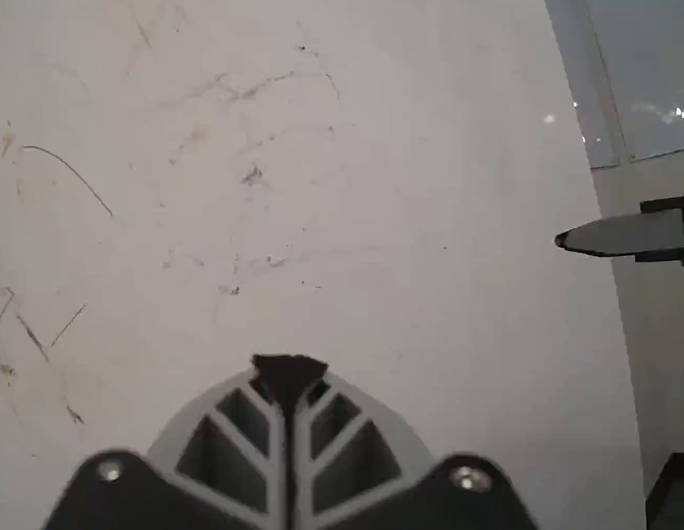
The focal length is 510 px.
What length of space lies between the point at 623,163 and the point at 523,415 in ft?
5.563

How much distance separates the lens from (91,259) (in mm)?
270

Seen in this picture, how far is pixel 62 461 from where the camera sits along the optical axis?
0.247 meters

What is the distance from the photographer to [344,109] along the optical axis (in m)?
0.424

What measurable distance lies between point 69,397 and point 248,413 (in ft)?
0.674

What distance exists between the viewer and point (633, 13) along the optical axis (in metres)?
1.763

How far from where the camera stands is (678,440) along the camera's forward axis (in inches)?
79.08

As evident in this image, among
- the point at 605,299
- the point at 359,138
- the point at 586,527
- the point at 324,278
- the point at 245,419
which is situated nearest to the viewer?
the point at 245,419

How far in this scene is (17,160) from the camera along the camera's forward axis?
0.813 feet

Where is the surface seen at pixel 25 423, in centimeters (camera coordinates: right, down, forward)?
(-16.1, 8.3, 23.8)

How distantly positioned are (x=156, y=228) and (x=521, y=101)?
542 millimetres

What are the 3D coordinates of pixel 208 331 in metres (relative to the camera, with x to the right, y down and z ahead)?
(-0.083, 0.043, 0.315)

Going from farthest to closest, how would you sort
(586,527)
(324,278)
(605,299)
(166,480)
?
(605,299), (586,527), (324,278), (166,480)

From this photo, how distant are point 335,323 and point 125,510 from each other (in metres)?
0.322

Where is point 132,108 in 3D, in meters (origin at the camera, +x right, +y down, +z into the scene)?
(-0.128, -0.097, 0.295)

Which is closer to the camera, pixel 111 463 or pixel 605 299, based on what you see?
pixel 111 463

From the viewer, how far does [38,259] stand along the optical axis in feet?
0.822

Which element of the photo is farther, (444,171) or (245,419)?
(444,171)

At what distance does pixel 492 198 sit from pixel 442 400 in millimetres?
236

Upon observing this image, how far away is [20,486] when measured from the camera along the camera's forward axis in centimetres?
23.2

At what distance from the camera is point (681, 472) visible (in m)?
2.017

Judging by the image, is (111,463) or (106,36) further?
(106,36)
